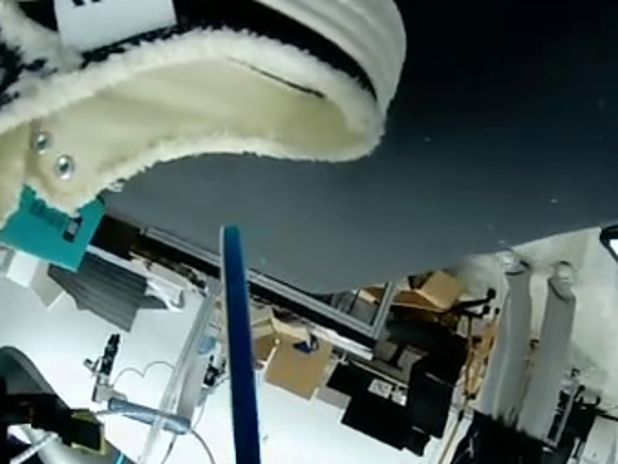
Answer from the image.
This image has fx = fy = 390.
I'm checking: the point at (266, 209) further than 7 in from the camera? -> yep
I'm checking: the point at (304, 413) further than 49 in from the camera? -> yep
I'm checking: the point at (108, 201) further than 50 in from the camera? -> nope
I'm checking: the point at (117, 411) further than 30 in from the camera? -> yep
I'm checking: the point at (26, 86) further than 2 in from the camera? -> yep
I'm checking: the point at (19, 307) further than 200 in from the camera? -> nope
